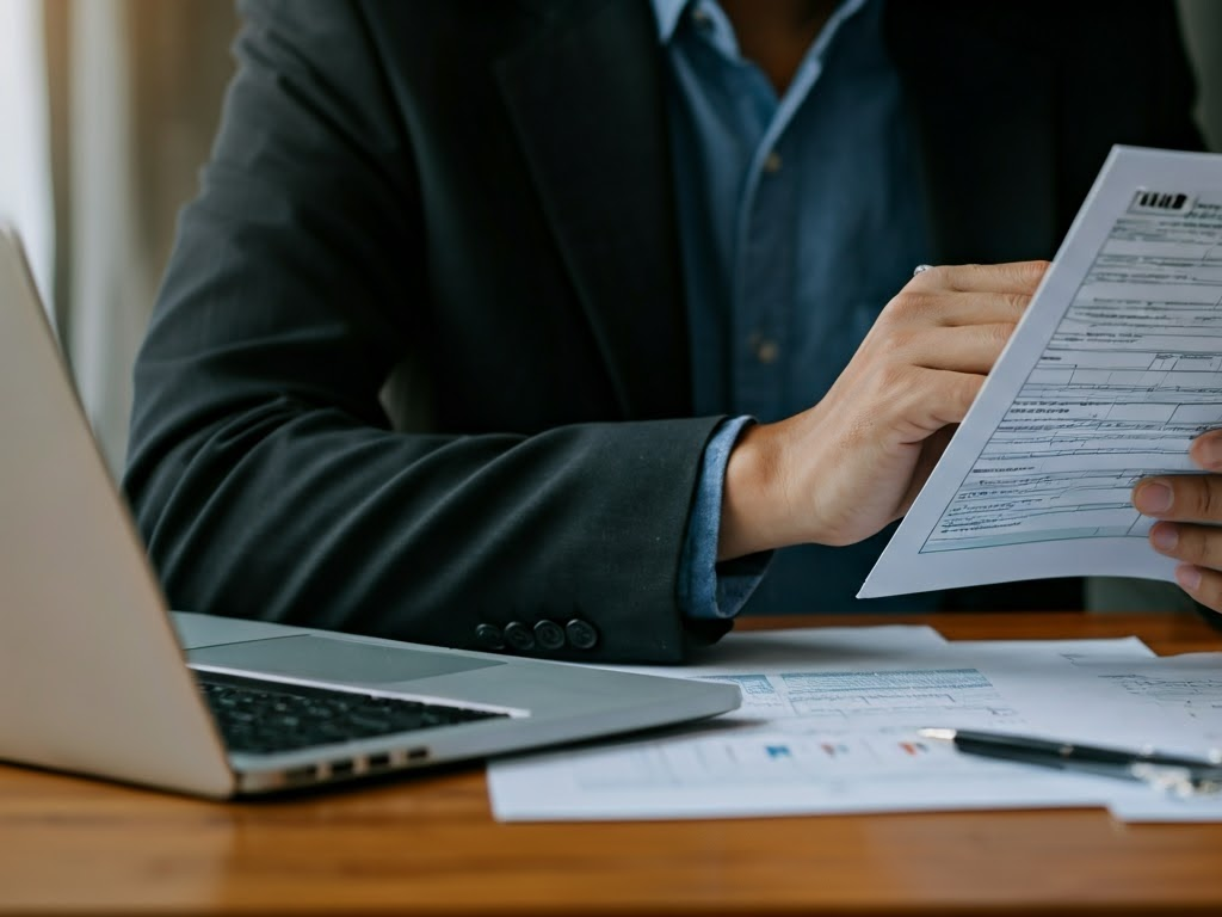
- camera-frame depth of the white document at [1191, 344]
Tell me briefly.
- The depth is 98.6 cm.
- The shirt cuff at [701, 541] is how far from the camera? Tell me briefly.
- Its depth is about 114.3 cm.
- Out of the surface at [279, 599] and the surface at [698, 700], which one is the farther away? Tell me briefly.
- the surface at [279, 599]
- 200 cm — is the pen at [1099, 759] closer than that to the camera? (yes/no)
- yes
